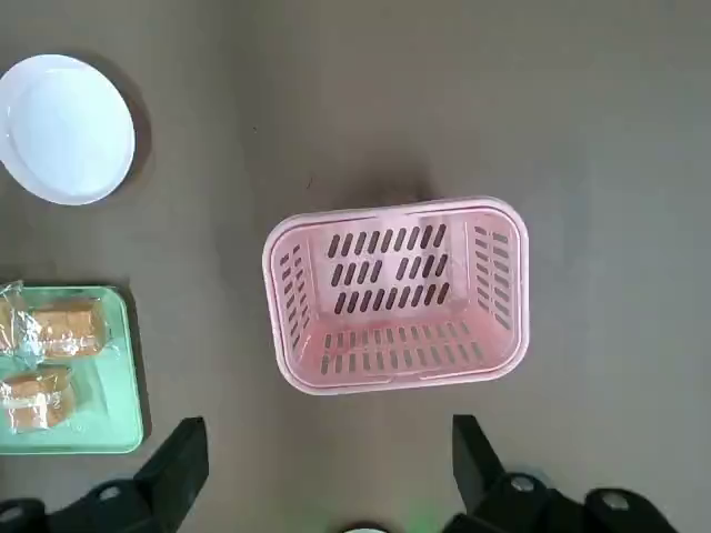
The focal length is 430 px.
Check this for me: is the small pink basket at (403, 297) narrower than 10cm?
1) Yes
2) No
2
Is the small pink basket at (403, 297) found to the left or right of the white plate at (68, 138) in this wrist-cam image?
1) right
2) left
1
Please state whether the white plate at (68, 138) is down or up from the small pink basket at (403, 297) in the image frame.
1) up
2) down
1
